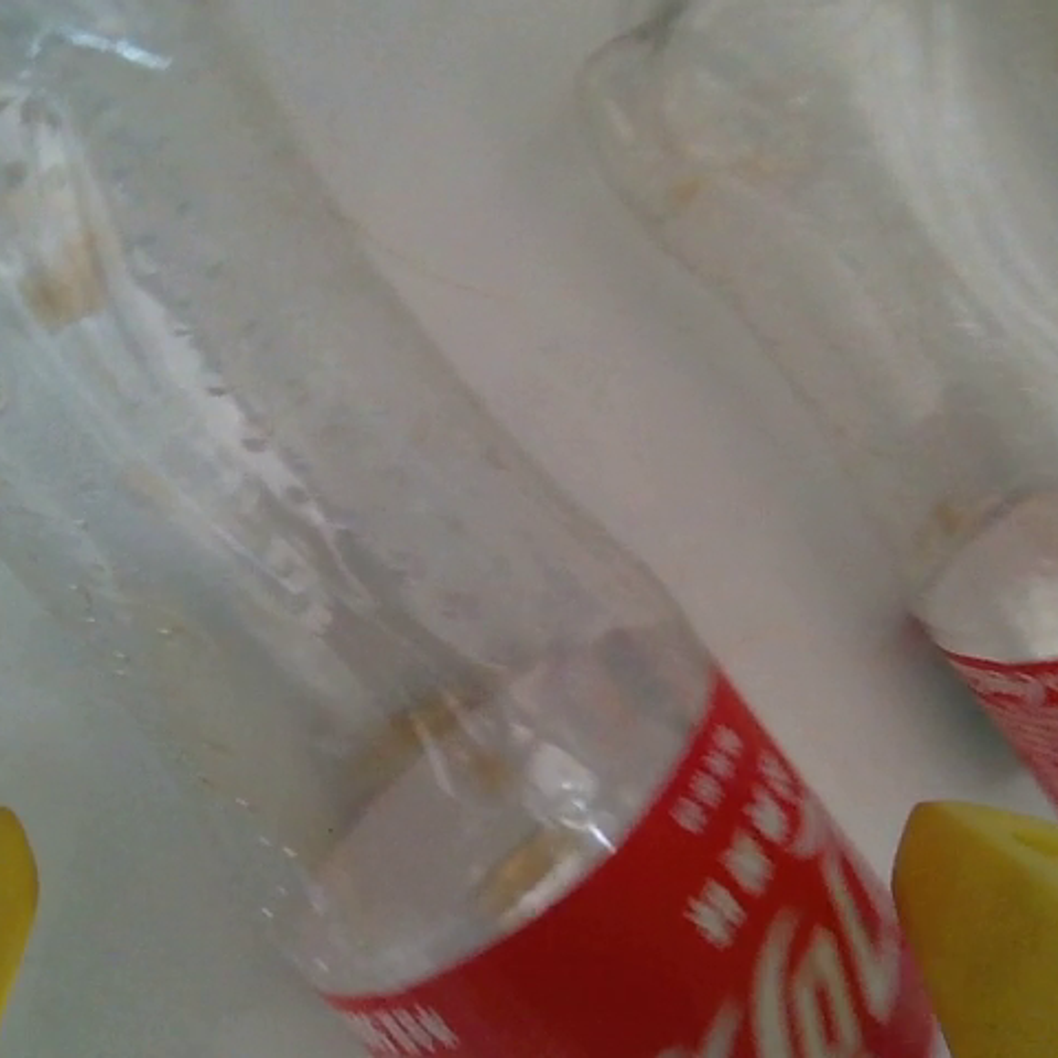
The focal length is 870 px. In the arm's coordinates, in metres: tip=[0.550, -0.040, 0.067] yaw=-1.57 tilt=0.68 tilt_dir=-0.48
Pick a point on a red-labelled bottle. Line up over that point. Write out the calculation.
Red-labelled bottle: at (448, 640)
Going straight down, the gripper lands at: (463, 850)
Offset right in the picture ≈ 0.013 m
Offset up in the picture ≈ 0.024 m
Picture right, in the arm's axes = (cos(yaw), sin(yaw)) = (cos(-1.57), sin(-1.57)) = (0.001, -1.000)
Picture up, in the arm's axes = (-sin(yaw), cos(yaw)) = (1.000, 0.001)
Move = offset right · picture right + offset up · picture up = 0.013 · (0.001, -1.000) + 0.024 · (1.000, 0.001) = (0.024, -0.013) m
New position = tip + move = (0.550, -0.040) + (0.024, -0.013) = (0.574, -0.053) m
Length of the move = √(0.024² + (-0.013)²) = 0.027 m
Lined up before the move (within 0.02 m)? 0.027 ≥ 0.02, so no
